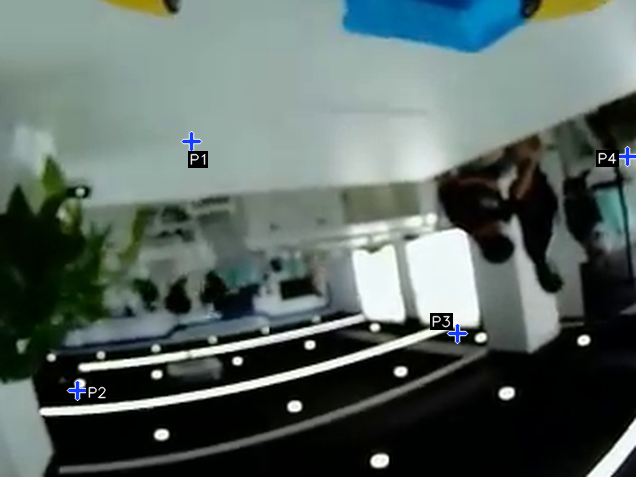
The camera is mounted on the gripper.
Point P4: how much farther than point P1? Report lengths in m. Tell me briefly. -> I'd say 1.04 m.
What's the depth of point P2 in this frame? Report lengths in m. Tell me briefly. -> Looks like 4.30 m.
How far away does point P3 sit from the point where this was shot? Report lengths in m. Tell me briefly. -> Looks like 4.72 m.
